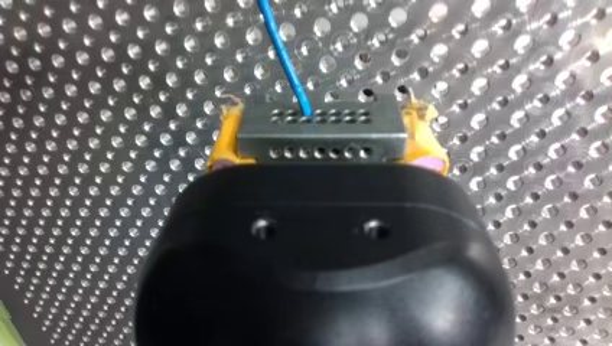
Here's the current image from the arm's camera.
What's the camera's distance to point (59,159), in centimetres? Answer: Depth: 33.3 centimetres.
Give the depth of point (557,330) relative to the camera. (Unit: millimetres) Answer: Estimated at 301 millimetres.
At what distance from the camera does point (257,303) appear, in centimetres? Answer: It's about 6.8 centimetres away.
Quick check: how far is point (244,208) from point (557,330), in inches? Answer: About 12.0 inches.
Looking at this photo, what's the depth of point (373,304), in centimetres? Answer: Around 6.6 centimetres.
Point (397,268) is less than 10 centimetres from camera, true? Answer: Yes.
